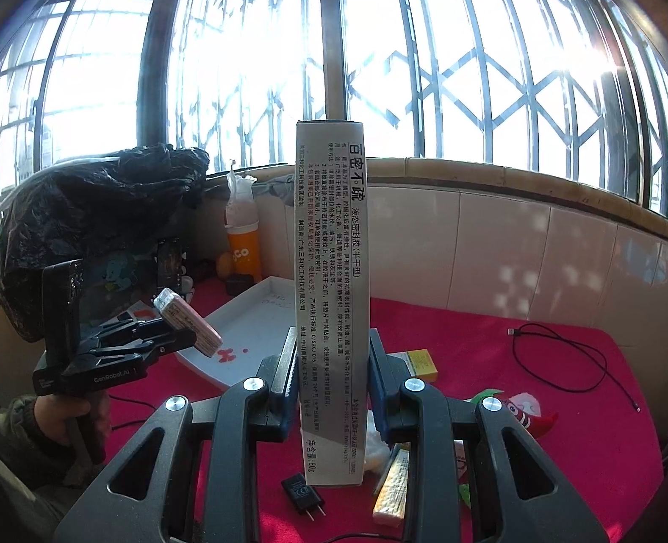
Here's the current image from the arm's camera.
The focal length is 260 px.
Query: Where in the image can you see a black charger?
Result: (x=302, y=497)
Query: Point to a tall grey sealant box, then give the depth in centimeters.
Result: (x=332, y=301), 9 cm
